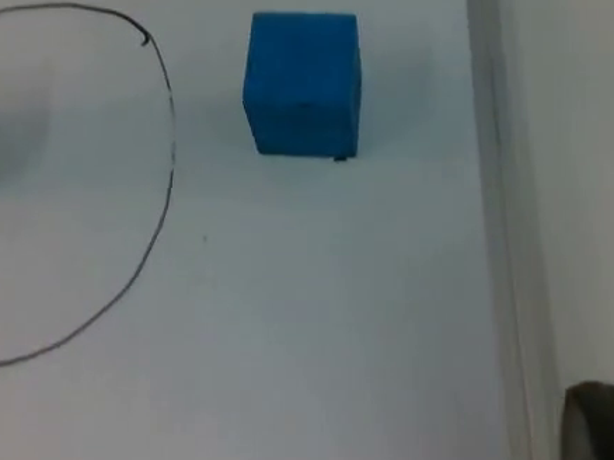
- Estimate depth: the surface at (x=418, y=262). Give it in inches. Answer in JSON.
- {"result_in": 15.4}
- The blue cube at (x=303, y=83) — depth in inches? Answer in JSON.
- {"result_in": 15.0}
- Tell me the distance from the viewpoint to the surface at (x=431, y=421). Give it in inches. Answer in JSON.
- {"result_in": 14.2}
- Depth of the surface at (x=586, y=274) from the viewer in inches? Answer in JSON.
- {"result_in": 15.1}
